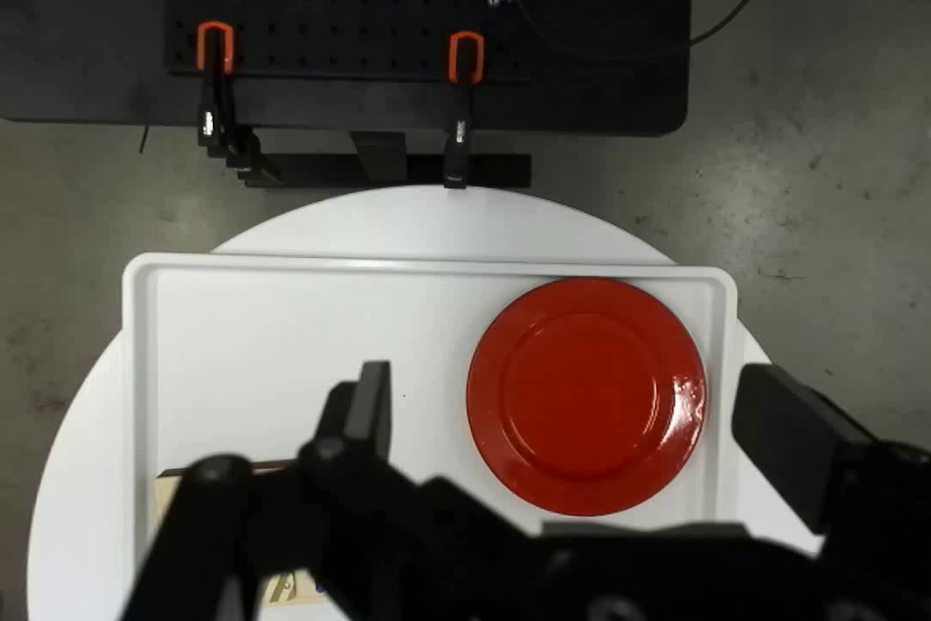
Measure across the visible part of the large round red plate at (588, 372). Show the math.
Actual size ≈ 25.8 cm
Edge pixels: (467, 397), (704, 397)
Size in pixels = 704 − 467 = 237 px
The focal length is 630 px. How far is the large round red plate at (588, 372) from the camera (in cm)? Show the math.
Distance = focal length × actual size ÷ size in pixels = 630 × 25.8 ÷ 237 = 68.6 cm
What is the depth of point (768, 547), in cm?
9.6
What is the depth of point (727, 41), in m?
1.489
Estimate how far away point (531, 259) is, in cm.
68.9
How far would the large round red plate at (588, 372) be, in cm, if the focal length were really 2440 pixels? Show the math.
Distance = focal length × actual size ÷ size in pixels = 2440 × 25.8 ÷ 237 = 265.6 cm
